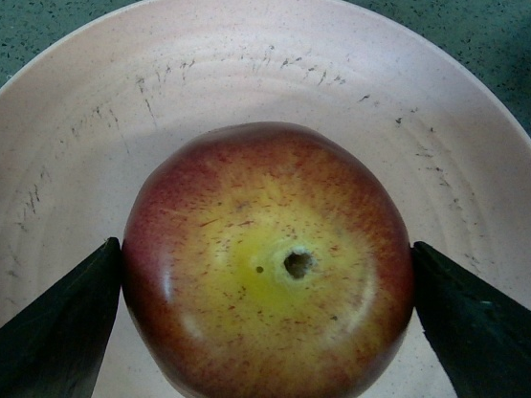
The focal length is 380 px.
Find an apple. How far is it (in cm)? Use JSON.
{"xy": [268, 283], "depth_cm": 7.7}
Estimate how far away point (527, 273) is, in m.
0.134
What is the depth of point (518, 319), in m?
0.070
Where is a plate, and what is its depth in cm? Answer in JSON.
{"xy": [45, 173], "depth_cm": 15.5}
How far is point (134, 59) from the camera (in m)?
0.171
